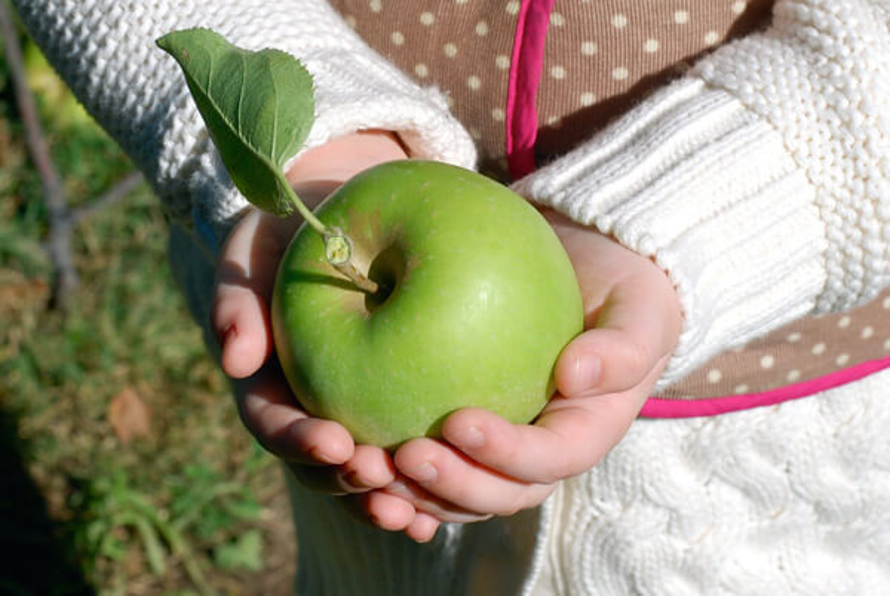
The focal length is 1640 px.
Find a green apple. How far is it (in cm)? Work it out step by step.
Pixel: (426, 303)
Edge pixels: (278, 347), (568, 261)
Size in the image = √((568 - 278)² + (347 - 261)²) = 302 px
Actual size ≈ 7.6 cm
Depth = focal length × actual size / size in the image = 1640 × 7.6 / 302 = 41.3 cm
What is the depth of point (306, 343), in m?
0.415
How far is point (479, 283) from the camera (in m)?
0.406
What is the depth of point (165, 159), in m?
0.486
